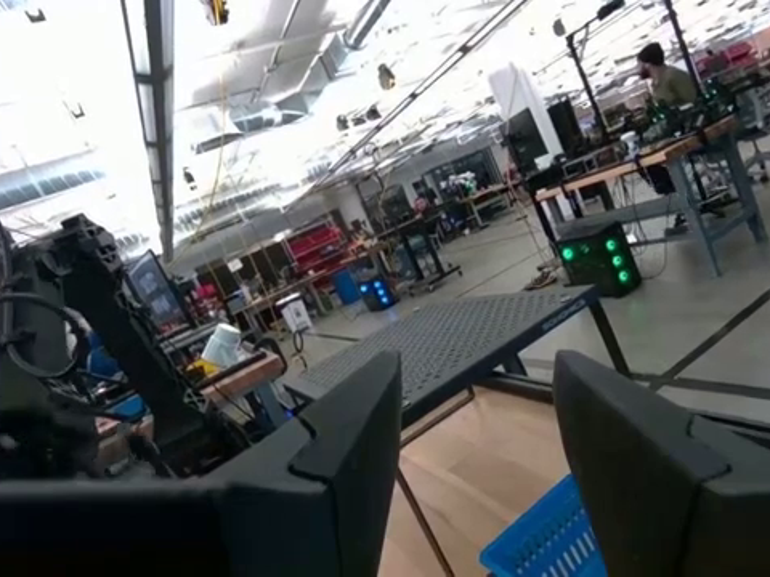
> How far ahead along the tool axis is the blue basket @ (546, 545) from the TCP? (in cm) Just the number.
17.1
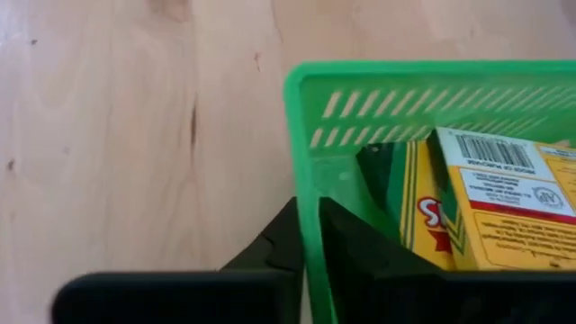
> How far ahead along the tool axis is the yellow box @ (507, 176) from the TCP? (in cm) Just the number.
1.0
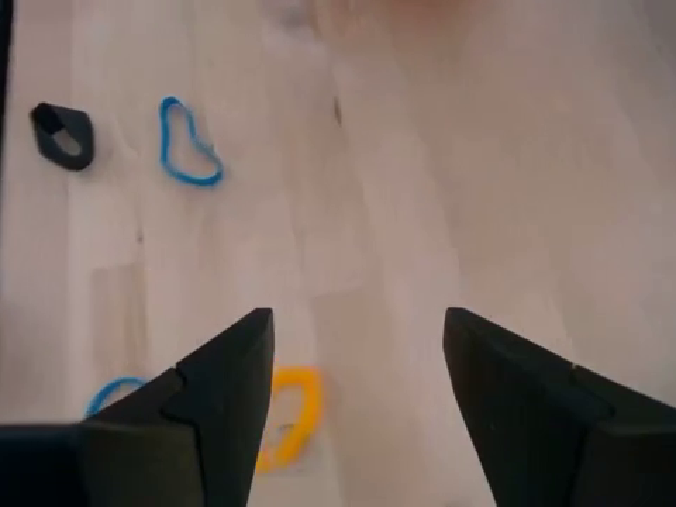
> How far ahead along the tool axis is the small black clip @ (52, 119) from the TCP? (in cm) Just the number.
21.5
